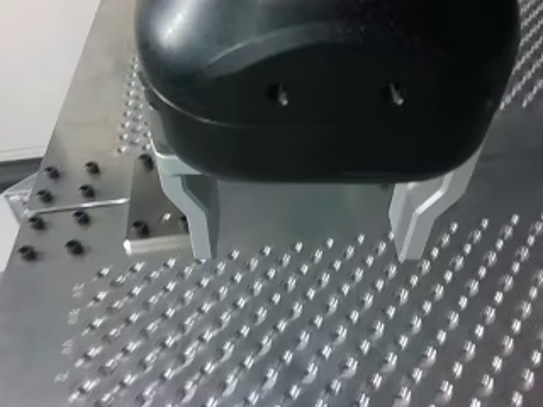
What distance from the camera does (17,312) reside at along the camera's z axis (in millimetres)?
294

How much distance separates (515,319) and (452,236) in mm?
67

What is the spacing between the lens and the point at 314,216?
0.344 metres

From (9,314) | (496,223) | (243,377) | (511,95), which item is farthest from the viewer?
(511,95)

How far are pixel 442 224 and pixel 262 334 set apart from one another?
140 millimetres

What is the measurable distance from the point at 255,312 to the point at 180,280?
2.04 inches

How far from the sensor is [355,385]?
246mm

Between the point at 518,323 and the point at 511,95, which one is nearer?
the point at 518,323

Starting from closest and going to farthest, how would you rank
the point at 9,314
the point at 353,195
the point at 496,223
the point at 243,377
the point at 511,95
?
the point at 243,377 < the point at 9,314 < the point at 496,223 < the point at 353,195 < the point at 511,95

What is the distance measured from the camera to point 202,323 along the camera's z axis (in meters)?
0.280

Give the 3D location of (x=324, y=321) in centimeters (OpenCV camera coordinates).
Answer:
(2.9, 6.4, 27.6)

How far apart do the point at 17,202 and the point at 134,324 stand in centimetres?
19.4

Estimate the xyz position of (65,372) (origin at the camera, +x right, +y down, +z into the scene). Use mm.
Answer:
(-105, 86, 262)

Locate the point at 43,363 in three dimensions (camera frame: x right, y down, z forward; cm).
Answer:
(-11.8, 8.3, 26.6)

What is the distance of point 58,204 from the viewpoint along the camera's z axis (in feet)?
1.213

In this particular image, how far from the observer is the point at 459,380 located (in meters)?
0.244

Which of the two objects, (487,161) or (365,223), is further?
(487,161)

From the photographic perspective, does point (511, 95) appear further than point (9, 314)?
Yes

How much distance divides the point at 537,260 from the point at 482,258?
3.0cm

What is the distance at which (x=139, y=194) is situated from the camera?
363 millimetres

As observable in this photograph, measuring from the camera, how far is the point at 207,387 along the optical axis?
250mm

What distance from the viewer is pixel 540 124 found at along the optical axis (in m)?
0.416
